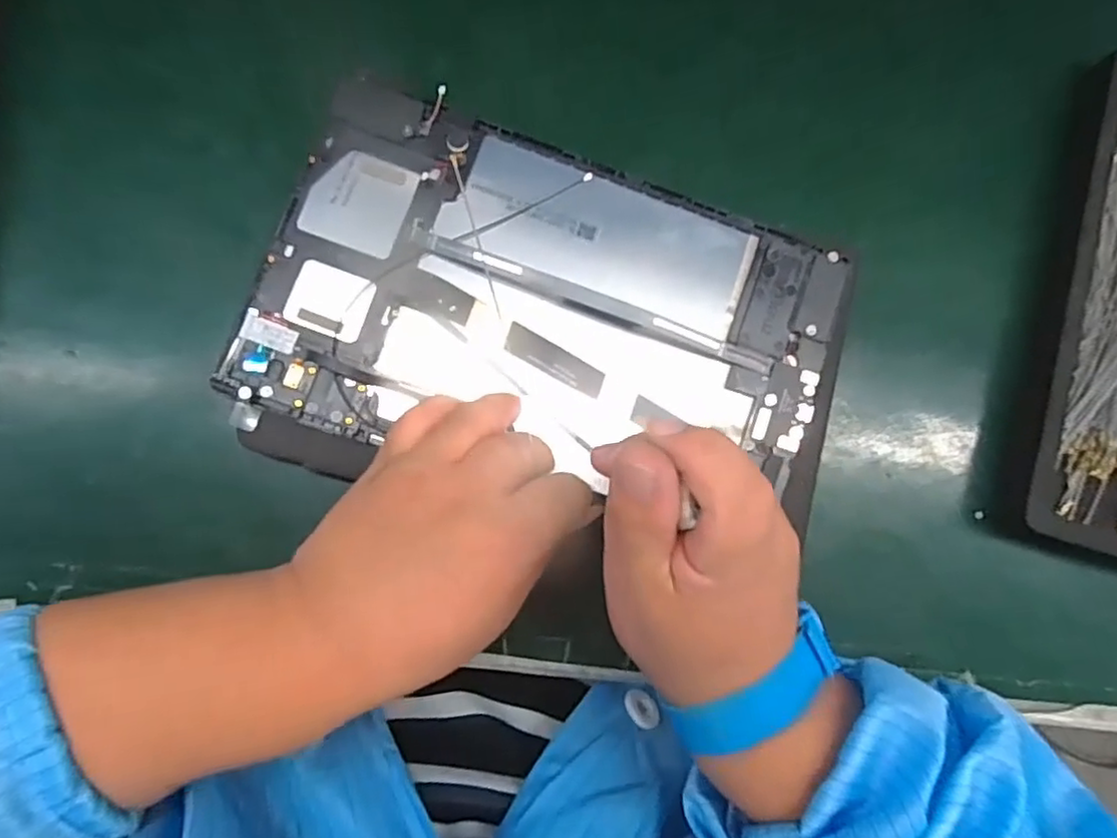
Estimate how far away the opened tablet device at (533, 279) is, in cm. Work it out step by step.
Edge pixels: (261, 263), (837, 378)
Actual size ~ 25.3 cm
Apparent size = sqrt((837 - 261)**2 + (378 - 263)**2) = 587 px
Focal length ~ 660 px
Depth = focal length * actual size / apparent size = 660 * 25.3 / 587 = 28.4 cm
